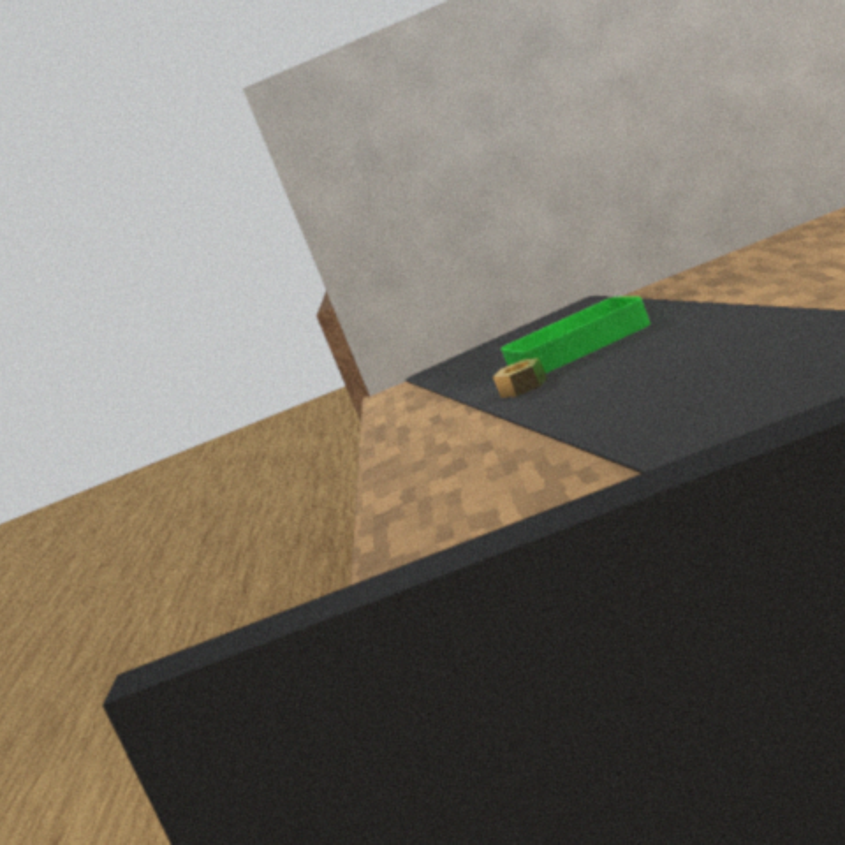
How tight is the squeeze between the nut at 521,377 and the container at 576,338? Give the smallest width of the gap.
0.3 inches.

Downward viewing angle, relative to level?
12 degrees.

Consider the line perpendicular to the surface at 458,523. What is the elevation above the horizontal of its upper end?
90 degrees.

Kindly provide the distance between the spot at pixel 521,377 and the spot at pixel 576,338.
3.2 inches.

